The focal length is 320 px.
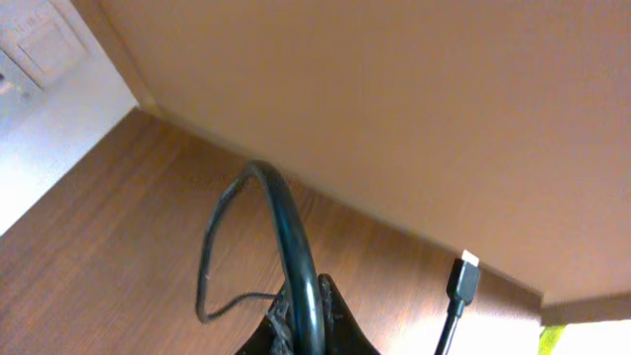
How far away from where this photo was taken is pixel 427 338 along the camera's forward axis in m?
0.46

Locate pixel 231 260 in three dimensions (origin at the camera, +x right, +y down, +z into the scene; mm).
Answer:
(-128, 132, 499)

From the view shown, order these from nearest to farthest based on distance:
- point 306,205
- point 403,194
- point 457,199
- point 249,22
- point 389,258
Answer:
point 249,22, point 457,199, point 403,194, point 389,258, point 306,205

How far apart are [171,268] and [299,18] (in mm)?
401

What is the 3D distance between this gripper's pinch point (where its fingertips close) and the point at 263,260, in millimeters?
427

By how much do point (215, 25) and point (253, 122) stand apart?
0.534 feet

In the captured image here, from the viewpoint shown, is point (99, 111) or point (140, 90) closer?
point (99, 111)

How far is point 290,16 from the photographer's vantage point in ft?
1.04

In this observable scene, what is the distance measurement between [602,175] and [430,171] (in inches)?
6.34

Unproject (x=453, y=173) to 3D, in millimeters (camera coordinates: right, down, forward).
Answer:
(168, -4, 383)

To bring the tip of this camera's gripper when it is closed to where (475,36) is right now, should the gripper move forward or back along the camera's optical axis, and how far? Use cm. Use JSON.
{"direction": "forward", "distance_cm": 15.6}

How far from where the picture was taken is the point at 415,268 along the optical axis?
20.06 inches

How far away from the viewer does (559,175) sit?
313mm

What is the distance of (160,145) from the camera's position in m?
0.60

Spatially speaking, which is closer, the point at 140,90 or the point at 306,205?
the point at 306,205

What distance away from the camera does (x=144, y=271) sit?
1.591 feet

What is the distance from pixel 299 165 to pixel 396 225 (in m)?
0.19

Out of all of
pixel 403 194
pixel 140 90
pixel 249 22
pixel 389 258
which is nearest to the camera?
pixel 249 22

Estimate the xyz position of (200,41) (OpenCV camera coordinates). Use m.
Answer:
(-0.146, -0.175, 0.415)

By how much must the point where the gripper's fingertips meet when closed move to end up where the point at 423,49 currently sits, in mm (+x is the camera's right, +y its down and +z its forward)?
(97, -146, 186)

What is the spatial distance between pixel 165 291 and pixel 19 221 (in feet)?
0.91

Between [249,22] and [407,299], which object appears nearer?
[249,22]

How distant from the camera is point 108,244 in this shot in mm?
503

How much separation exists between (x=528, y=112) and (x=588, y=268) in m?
0.26

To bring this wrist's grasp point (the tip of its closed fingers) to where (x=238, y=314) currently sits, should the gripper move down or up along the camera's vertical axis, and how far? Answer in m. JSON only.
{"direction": "down", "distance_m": 0.165}

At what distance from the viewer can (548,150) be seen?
29.8 centimetres

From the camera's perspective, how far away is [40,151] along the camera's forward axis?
50.0cm
